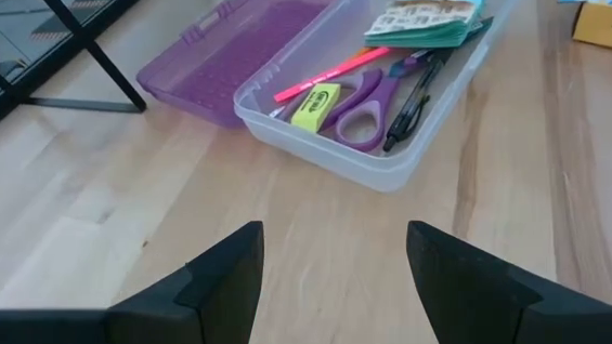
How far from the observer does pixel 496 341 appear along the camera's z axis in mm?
64

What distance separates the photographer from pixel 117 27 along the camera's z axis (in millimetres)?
495

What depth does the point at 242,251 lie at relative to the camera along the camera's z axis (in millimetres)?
83

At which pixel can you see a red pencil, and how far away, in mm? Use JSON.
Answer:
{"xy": [329, 75], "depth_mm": 277}

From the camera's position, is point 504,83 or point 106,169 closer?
point 504,83

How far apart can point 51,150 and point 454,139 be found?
0.36 meters

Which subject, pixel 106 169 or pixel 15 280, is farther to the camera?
pixel 106 169

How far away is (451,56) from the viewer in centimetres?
26.8

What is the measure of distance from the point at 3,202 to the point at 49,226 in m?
0.07

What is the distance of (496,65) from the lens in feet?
0.85

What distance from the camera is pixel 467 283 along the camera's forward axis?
0.07 metres

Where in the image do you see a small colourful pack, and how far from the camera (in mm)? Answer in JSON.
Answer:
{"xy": [432, 13], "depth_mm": 275}

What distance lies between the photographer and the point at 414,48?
11.33 inches

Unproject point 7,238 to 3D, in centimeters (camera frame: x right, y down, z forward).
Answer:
(-23.3, 5.2, 26.8)

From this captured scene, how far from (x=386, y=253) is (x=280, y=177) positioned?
0.09 m

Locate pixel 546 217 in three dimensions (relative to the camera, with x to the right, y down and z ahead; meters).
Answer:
(0.124, 0.024, 0.179)

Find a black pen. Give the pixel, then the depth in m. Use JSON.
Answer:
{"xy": [416, 91], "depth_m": 0.247}

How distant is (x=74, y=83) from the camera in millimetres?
415

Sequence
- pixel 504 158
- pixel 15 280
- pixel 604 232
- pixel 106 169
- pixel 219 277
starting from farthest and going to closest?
pixel 106 169 > pixel 15 280 > pixel 504 158 > pixel 604 232 > pixel 219 277

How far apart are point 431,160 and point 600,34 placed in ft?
0.50
